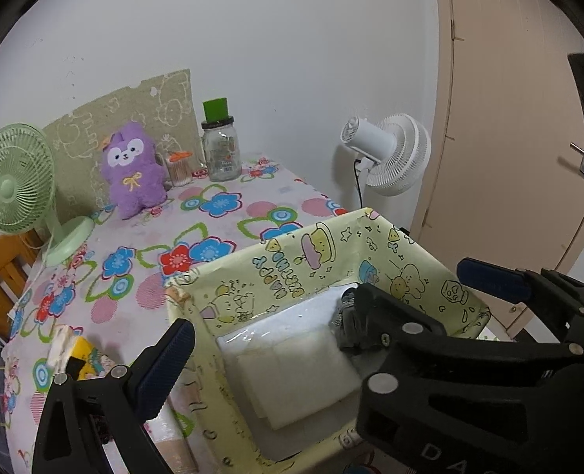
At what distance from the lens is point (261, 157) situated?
633 mm

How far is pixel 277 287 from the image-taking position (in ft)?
0.692

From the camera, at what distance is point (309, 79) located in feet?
2.028

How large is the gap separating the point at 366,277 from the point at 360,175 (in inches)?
21.96

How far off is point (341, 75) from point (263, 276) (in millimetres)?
753

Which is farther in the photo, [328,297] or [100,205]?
[100,205]

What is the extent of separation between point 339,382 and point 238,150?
1.612ft

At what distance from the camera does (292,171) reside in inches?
30.51

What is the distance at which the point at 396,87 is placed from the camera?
0.774 metres

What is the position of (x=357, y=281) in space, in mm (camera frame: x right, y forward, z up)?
(74, 259, -49)

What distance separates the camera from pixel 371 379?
4.8 centimetres

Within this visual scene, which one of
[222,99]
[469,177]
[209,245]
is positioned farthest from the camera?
[469,177]

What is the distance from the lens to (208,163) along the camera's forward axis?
496mm

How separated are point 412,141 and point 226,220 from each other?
1.834 ft

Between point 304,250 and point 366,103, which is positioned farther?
point 366,103

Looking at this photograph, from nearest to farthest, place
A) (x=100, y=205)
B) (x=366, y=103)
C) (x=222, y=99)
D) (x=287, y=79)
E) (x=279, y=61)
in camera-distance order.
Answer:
(x=222, y=99), (x=100, y=205), (x=279, y=61), (x=287, y=79), (x=366, y=103)

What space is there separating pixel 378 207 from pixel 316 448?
3.791ft

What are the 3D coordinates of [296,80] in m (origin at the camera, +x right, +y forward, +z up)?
(0.012, 0.604, 0.463)

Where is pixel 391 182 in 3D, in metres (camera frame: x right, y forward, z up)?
(0.293, 0.660, 0.164)

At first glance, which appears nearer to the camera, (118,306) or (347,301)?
(347,301)

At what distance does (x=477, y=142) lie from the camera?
2.475 ft

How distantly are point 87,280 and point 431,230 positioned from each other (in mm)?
1442

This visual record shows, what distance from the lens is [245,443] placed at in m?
0.104
